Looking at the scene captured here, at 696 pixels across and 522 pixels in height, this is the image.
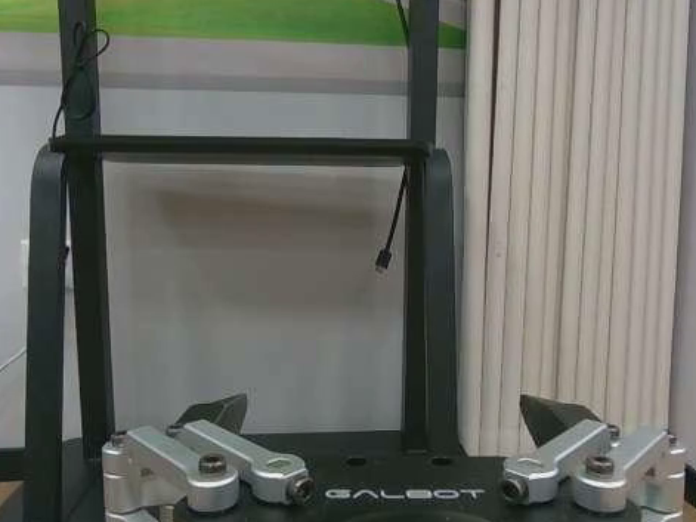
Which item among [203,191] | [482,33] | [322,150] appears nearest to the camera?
[322,150]

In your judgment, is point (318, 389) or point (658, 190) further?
point (318, 389)

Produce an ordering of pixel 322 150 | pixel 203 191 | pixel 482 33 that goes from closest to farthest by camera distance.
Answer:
pixel 322 150
pixel 482 33
pixel 203 191

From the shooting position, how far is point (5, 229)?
0.970m

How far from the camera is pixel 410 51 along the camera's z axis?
89.1cm

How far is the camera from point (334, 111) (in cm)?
101.0

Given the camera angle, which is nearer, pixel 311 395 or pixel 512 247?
pixel 512 247

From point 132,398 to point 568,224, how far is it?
2.648ft

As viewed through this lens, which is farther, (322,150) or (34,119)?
(34,119)

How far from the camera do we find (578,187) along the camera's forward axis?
36.33 inches

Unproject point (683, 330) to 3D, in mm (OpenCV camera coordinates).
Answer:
(576, 119, 975)

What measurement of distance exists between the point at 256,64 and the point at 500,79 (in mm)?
403

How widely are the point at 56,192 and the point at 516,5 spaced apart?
2.339 feet

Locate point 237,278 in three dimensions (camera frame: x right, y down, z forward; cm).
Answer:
(-19.5, 3.2, 102.5)

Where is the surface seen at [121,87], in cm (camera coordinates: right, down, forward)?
(-37.5, -28.7, 96.6)

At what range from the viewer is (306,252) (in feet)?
3.390

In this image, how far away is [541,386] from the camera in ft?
3.128

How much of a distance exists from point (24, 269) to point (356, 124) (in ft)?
2.026

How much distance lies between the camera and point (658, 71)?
912mm

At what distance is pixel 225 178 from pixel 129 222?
0.180 meters

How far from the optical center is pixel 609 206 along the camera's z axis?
3.050 ft

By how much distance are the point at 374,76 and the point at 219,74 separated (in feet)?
0.866

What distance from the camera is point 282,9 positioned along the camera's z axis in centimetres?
97.8
